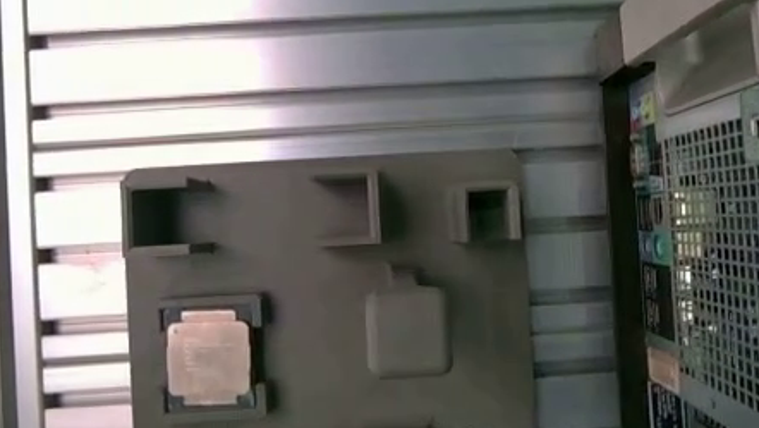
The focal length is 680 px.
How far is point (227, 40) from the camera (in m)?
0.380
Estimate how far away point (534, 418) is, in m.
0.376
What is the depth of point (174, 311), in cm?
35.7
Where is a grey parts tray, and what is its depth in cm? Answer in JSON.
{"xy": [328, 310], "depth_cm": 37.0}
